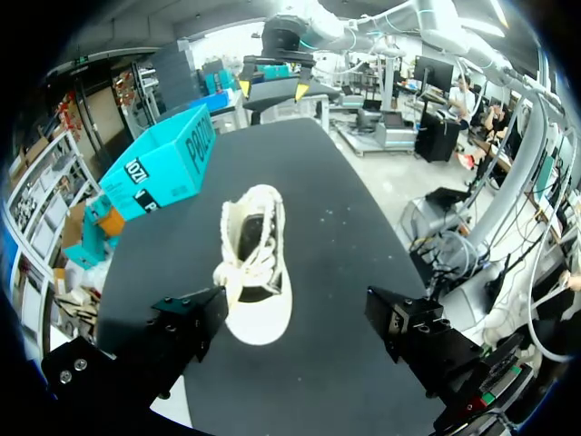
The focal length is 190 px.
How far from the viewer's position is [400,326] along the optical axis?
0.065 metres

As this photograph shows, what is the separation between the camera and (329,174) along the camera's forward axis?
1.440 ft

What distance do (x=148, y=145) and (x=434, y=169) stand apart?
2.352 m

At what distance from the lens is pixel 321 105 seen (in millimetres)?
1211

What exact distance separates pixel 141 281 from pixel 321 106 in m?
1.442

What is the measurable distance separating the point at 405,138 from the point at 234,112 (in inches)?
65.92

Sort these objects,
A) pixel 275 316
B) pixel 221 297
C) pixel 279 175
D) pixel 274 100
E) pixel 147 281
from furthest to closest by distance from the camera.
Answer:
pixel 274 100, pixel 279 175, pixel 147 281, pixel 275 316, pixel 221 297

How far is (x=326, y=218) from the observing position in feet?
1.157

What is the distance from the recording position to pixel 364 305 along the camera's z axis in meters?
0.243

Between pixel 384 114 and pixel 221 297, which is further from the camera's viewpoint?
pixel 384 114

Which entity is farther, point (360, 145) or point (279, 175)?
point (360, 145)

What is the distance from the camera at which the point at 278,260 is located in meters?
0.233

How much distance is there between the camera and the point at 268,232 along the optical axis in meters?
0.226

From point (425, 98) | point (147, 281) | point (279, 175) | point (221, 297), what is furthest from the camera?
point (425, 98)

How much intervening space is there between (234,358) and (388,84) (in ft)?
7.644

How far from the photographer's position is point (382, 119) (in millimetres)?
1621

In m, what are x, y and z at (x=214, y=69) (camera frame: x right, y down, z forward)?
(-0.787, -1.487, 1.277)

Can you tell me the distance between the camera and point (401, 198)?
4.480 ft

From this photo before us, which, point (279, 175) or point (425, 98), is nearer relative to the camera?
point (279, 175)

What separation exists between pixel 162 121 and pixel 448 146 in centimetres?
284.6

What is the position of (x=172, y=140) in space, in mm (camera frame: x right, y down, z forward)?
(-524, -354, 637)

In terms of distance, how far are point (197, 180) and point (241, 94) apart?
5.151 feet

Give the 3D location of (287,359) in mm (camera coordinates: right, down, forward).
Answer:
(-12, 176, 204)
